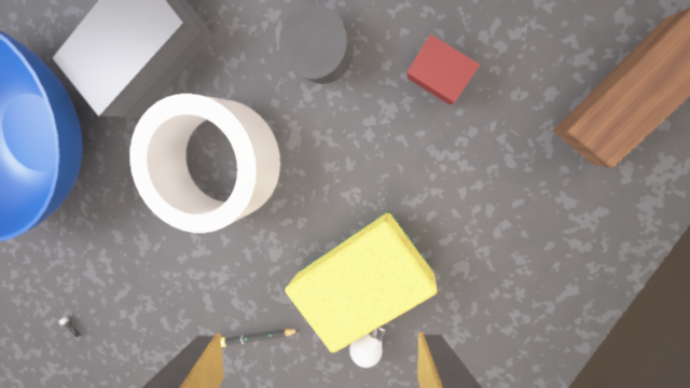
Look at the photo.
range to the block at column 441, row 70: 23 cm.
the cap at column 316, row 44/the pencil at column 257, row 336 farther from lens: The pencil.
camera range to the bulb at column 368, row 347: 29 cm.
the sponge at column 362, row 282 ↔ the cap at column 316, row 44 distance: 18 cm.
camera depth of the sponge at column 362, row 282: 26 cm.
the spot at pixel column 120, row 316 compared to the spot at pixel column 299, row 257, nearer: The spot at pixel column 299, row 257.
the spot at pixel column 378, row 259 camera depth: 25 cm.
